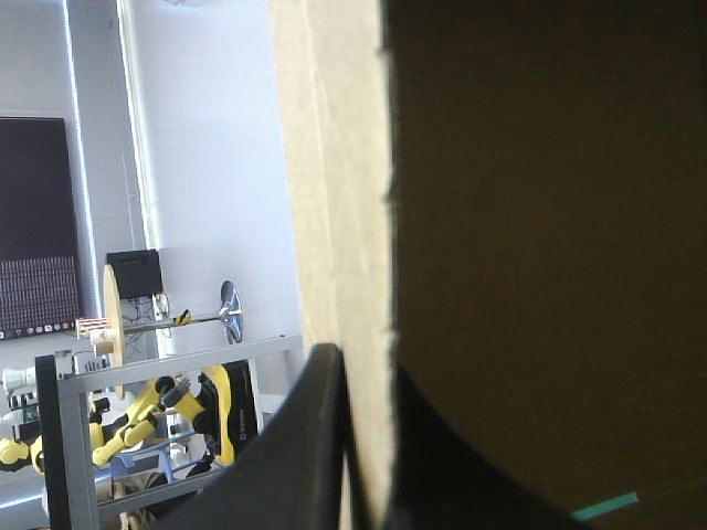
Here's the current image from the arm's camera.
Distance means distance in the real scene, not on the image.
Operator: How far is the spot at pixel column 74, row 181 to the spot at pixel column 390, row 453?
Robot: 157.8 inches
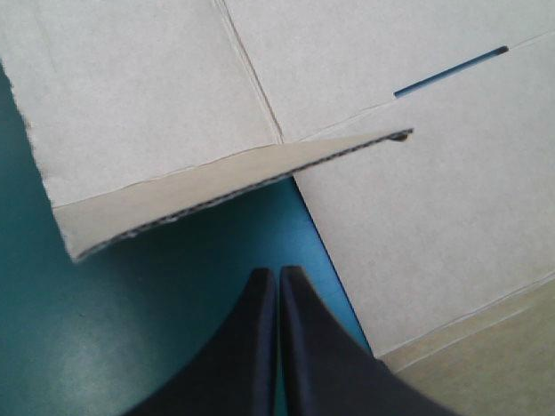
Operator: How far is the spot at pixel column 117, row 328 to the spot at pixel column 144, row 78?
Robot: 4.5 inches
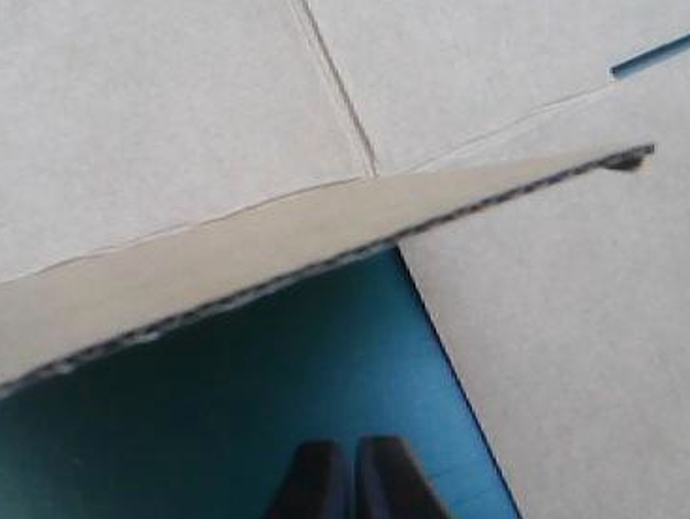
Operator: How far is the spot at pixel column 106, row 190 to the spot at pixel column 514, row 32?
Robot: 3.9 inches
